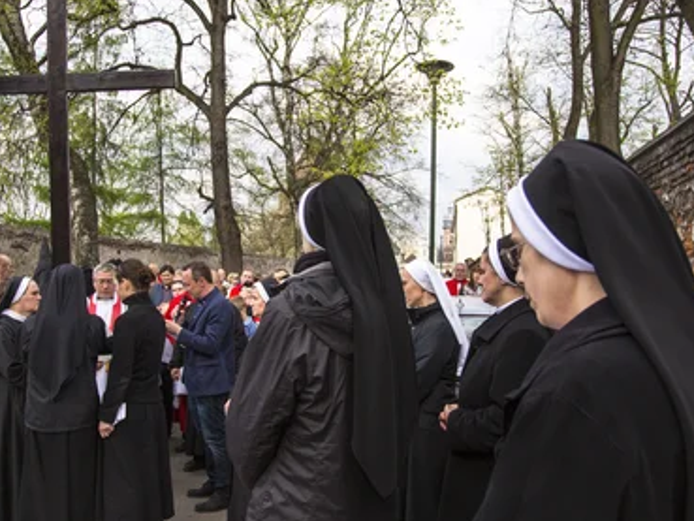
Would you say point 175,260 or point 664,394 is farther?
point 175,260

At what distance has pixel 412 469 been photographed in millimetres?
4543

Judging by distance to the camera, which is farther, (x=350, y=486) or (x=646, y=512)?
(x=350, y=486)

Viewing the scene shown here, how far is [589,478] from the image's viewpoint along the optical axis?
3.97 feet

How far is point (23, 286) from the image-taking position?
5430mm

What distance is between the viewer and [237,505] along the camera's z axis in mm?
4695

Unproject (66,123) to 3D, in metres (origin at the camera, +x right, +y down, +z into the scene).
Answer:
(-2.70, -1.32, 6.67)

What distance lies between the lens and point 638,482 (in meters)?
1.20

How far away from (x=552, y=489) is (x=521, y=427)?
12 centimetres

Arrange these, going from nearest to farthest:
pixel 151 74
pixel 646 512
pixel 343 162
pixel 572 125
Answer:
pixel 646 512 < pixel 151 74 < pixel 572 125 < pixel 343 162

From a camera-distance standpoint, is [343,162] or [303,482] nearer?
[303,482]

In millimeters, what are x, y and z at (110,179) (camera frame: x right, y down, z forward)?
(-9402, -3206, 27551)

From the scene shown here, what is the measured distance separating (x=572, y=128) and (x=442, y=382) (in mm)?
8817

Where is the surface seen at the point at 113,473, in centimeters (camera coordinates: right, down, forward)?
(-156, 142, 460)

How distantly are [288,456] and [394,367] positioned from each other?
1.76ft

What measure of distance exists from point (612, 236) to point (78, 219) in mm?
14424

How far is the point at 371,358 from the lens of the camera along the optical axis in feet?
8.67

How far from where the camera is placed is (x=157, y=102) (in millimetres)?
21960

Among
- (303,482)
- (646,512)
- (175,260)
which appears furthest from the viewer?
(175,260)

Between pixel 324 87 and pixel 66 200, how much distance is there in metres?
8.72

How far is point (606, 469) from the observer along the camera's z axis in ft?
3.96

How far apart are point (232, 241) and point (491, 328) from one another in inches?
474

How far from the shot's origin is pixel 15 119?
12.5 m
